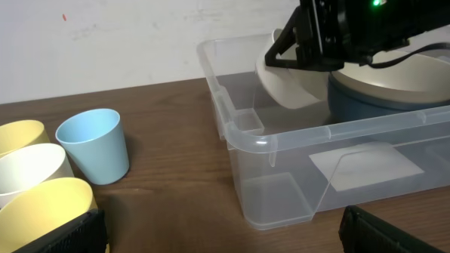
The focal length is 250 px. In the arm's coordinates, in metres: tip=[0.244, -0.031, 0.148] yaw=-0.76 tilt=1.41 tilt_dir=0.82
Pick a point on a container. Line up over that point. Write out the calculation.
Container: at (315, 164)
Spot straight below the gripper: below the picture
Gap right in the picture ≈ 0.081 m
Gap up in the picture ≈ 0.098 m
Picture right, in the arm's axes = (cos(yaw), sin(yaw)) = (cos(-0.76), sin(-0.76)) = (0.725, -0.689)
Picture up, in the arm's axes = (-sin(yaw), cos(yaw)) = (0.689, 0.725)
Move = gap right × picture right + gap up × picture up = 0.081 × (0.725, -0.689) + 0.098 × (0.689, 0.725) = (0.126, 0.015) m
Goal = tip + move = (0.244, -0.031) + (0.126, 0.015) = (0.370, -0.016) m
Distance to move = √(0.126² + 0.015²) = 0.127 m
Already lined up (within 0.02 m)? 0.127 ≥ 0.02, so no
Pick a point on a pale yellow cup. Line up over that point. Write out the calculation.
Pale yellow cup: at (19, 134)
Spot straight below the gripper: below the picture
Gap right in the picture ≈ -0.269 m
Gap up in the picture ≈ 0.201 m
Picture right, in the arm's axes = (cos(yaw), sin(yaw)) = (cos(-0.76), sin(-0.76)) = (0.725, -0.689)
Picture up, in the arm's axes = (-sin(yaw), cos(yaw)) = (0.689, 0.725)
Move = gap right × picture right + gap up × picture up = -0.269 × (0.725, -0.689) + 0.201 × (0.689, 0.725) = (-0.057, 0.331) m
Goal = tip + move = (0.244, -0.031) + (-0.057, 0.331) = (0.187, 0.300) m
Distance to move = √((-0.057)² + 0.331²) = 0.336 m
Already lined up (within 0.02 m)? 0.336 ≥ 0.02, so no
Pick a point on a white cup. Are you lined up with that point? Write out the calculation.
White cup: at (36, 164)
Spot straight below the gripper: below the picture
Gap right in the picture ≈ -0.215 m
Gap up in the picture ≈ 0.150 m
Picture right, in the arm's axes = (cos(yaw), sin(yaw)) = (cos(-0.76), sin(-0.76)) = (0.725, -0.689)
Picture up, in the arm's axes = (-sin(yaw), cos(yaw)) = (0.689, 0.725)
Move = gap right × picture right + gap up × picture up = -0.215 × (0.725, -0.689) + 0.150 × (0.689, 0.725) = (-0.053, 0.257) m
Goal = tip + move = (0.244, -0.031) + (-0.053, 0.257) = (0.191, 0.226) m
Distance to move = √((-0.053)² + 0.257²) = 0.262 m
Lined up (within 0.02 m)? 0.262 ≥ 0.02, so no
